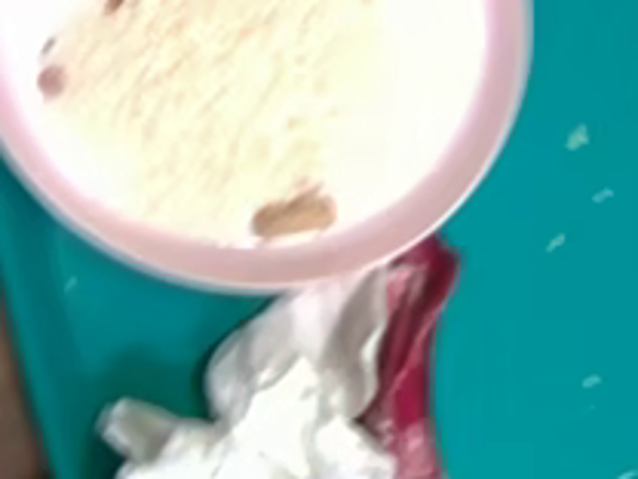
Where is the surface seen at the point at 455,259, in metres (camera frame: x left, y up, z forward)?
(-0.050, -0.007, 0.359)

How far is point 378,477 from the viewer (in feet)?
1.097

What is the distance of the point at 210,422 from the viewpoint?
1.121ft

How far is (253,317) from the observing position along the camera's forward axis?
1.177ft

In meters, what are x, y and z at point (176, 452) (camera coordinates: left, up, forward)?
(0.041, -0.065, 0.327)

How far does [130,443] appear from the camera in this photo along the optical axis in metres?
0.331

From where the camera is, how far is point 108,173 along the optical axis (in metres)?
0.339

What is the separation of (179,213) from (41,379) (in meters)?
0.065

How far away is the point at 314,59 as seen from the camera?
35.1cm

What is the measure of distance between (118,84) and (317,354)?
0.108 metres

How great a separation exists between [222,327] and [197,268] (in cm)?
2.8

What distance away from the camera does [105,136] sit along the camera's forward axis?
338 mm

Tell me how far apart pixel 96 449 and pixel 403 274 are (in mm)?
114

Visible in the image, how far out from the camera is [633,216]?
40.1 cm

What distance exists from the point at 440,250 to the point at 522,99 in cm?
7.2

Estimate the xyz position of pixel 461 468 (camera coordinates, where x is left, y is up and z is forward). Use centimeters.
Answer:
(-5.6, -8.8, 38.6)

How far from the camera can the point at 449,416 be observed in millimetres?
384
